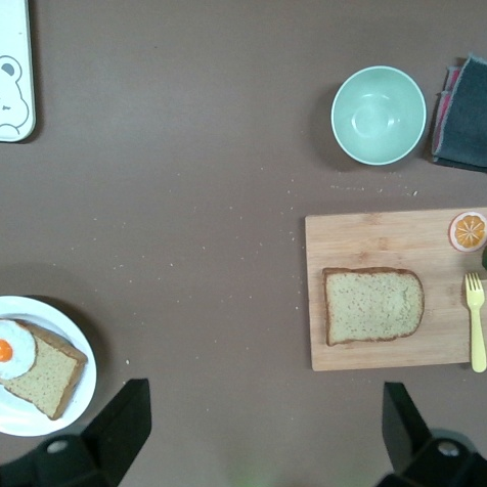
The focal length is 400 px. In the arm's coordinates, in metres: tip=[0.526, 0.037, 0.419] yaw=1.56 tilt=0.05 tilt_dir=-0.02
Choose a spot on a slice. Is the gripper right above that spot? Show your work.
Slice: pixel (373, 304)
Going straight down, the gripper lands at: (286, 240)
Gap right in the image ≈ 0.124 m
Gap up in the image ≈ -0.089 m
Image right, in the arm's axes = (cos(yaw), sin(yaw)) = (cos(1.56), sin(1.56)) = (0.011, 1.000)
Image up, in the arm's axes = (-sin(yaw), cos(yaw)) = (-1.000, 0.011)
Move = gap right × image right + gap up × image up = 0.124 × (0.011, 1.000) + (-0.089) × (-1.000, 0.011) = (0.090, 0.123) m
New position = tip + move = (0.526, 0.037) + (0.090, 0.123) = (0.616, 0.160) m
Distance to move = √(0.090² + 0.123²) = 0.152 m
Lined up (within 0.02 m)? 0.152 ≥ 0.02, so no
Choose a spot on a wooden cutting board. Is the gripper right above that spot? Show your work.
Wooden cutting board: pixel (397, 239)
Going straight down, the gripper lands at: (286, 240)
Gap right in the image ≈ 0.159 m
Gap up in the image ≈ 0.001 m
Image right, in the arm's axes = (cos(yaw), sin(yaw)) = (cos(1.56), sin(1.56)) = (0.011, 1.000)
Image up, in the arm's axes = (-sin(yaw), cos(yaw)) = (-1.000, 0.011)
Move = gap right × image right + gap up × image up = 0.159 × (0.011, 1.000) + 0.001 × (-1.000, 0.011) = (0.001, 0.159) m
New position = tip + move = (0.526, 0.037) + (0.001, 0.159) = (0.527, 0.196) m
Distance to move = √(0.001² + 0.159²) = 0.159 m
Lined up (within 0.02 m)? 0.159 ≥ 0.02, so no
